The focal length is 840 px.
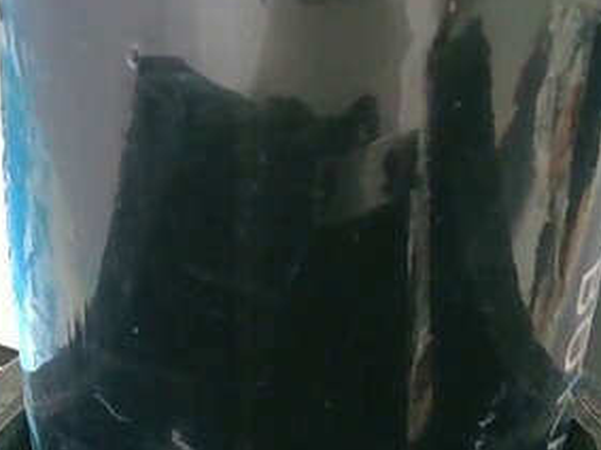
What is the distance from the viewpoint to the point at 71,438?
0.085 metres

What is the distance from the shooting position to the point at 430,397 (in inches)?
2.92

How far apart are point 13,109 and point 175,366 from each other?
0.088ft

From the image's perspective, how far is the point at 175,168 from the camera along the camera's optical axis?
0.065 metres

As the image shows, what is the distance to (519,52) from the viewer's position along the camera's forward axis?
63 millimetres

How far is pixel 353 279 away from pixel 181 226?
14mm

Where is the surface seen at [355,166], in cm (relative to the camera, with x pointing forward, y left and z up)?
(6.3, -0.4, 0.4)

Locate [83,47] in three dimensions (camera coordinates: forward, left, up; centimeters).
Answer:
(6.4, 1.7, 1.4)

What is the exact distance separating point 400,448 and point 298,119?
1.29 inches

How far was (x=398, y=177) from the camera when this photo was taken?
6.4cm

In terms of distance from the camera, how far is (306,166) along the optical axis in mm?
63

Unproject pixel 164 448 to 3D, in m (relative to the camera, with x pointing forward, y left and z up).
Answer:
(0.077, 0.013, -0.021)

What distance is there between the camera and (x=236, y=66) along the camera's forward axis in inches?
2.38

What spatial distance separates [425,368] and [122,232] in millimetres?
29

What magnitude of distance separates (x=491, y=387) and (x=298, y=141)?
0.032 m

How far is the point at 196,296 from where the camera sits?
0.226 ft

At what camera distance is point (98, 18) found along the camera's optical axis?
2.46 inches
